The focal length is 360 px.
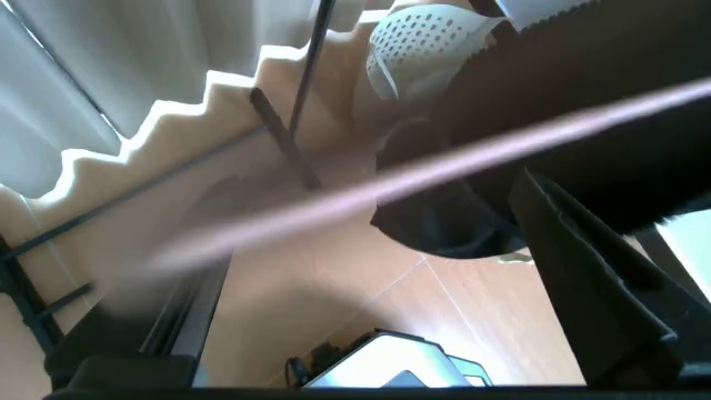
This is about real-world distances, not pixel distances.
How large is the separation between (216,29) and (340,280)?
747 millimetres

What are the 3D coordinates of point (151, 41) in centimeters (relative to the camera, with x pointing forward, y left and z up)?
(77.7, 43.7, 34.7)

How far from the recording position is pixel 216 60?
985 millimetres

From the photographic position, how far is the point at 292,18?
1.003 m

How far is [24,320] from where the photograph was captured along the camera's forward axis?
2.744ft

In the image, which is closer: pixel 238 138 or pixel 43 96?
pixel 43 96

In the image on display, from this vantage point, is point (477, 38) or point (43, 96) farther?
point (477, 38)

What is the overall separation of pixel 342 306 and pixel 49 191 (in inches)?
32.98

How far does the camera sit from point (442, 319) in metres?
1.139

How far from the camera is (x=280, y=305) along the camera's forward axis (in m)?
1.019

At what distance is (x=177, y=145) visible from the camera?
1036 millimetres

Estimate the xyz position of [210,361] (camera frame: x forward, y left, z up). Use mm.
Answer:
(938, 371, -418)

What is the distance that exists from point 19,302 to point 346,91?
1.049m

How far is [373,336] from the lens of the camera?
819mm

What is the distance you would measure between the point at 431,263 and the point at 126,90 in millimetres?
972

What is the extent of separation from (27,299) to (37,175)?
0.295m

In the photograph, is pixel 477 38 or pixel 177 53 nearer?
pixel 177 53

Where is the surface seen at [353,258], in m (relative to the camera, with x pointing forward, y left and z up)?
(1.109, -0.003, -0.174)

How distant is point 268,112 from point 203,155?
234mm

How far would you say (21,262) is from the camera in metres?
0.868

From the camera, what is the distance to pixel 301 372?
0.883 meters
